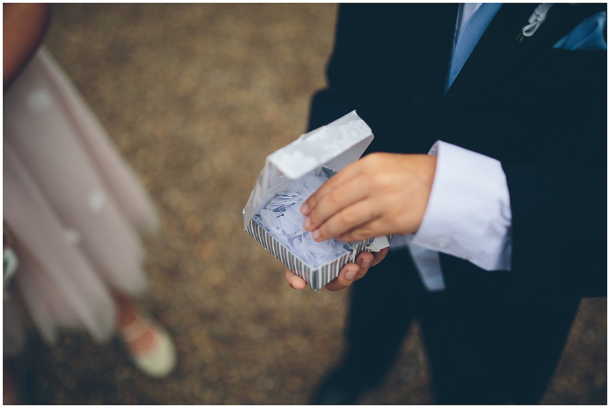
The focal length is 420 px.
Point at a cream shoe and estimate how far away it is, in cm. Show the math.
Location: (156, 350)
Opposite edges: (133, 320), (167, 375)
Size in the image = sqrt((167 - 133)**2 + (375 - 320)**2) = 65 px
Actual size ~ 11.9 cm
Depth = focal length * actual size / size in the image = 420 * 11.9 / 65 = 76.9 cm
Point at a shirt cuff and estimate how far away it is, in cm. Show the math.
Location: (468, 209)
Opposite edges: (455, 146), (482, 268)
Size in the image = sqrt((482 - 455)**2 + (268 - 146)**2) = 125 px
Actual size ~ 9.8 cm
Depth = focal length * actual size / size in the image = 420 * 9.8 / 125 = 32.9 cm
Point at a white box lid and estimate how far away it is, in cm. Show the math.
Location: (310, 158)
Opposite edges: (243, 209), (365, 123)
Size in the image = sqrt((365 - 243)**2 + (209 - 123)**2) = 149 px
Actual size ~ 12.4 cm
Depth = focal length * actual size / size in the image = 420 * 12.4 / 149 = 35.0 cm
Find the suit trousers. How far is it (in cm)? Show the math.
Location: (457, 332)
Opposite edges: (349, 316), (560, 350)
Size in the image = sqrt((560 - 349)**2 + (350 - 316)**2) = 214 px
Actual size ~ 24.9 cm
Depth = focal length * actual size / size in the image = 420 * 24.9 / 214 = 48.9 cm
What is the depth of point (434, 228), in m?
0.34
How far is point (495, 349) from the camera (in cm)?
46.5
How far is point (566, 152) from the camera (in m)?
0.36
